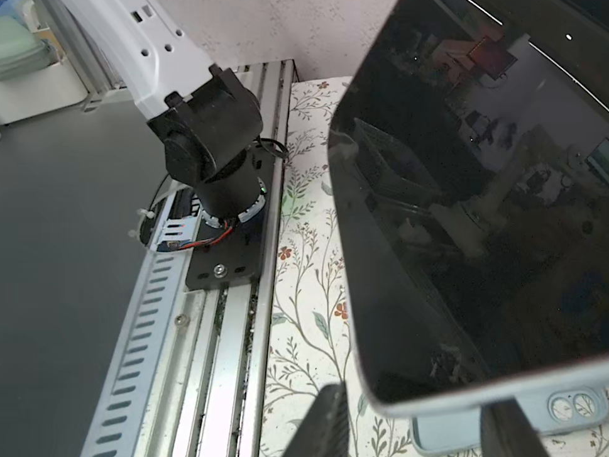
Report the depth difference of the spot at (296, 18) with respect to the spot at (36, 307). Answer in a sentence.
Along the optical axis, the spot at (296, 18) is offset behind the spot at (36, 307) by 169 mm.
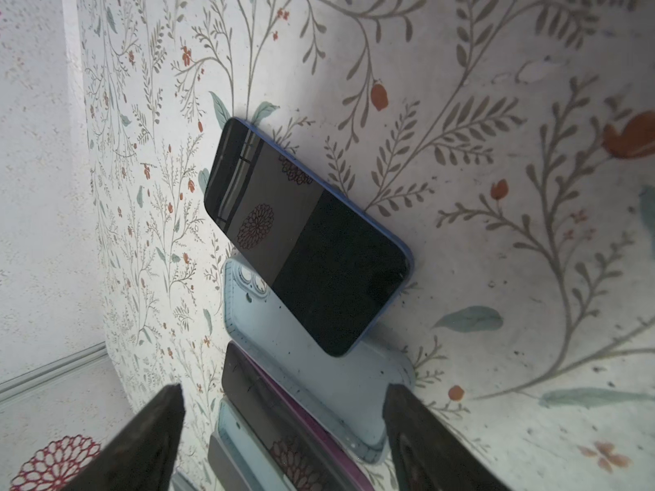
Report the depth difference of the spot at (192, 386) with respect to the spot at (473, 132). Answer in a sentence.
Along the optical axis, the spot at (192, 386) is offset behind the spot at (473, 132) by 226 mm.
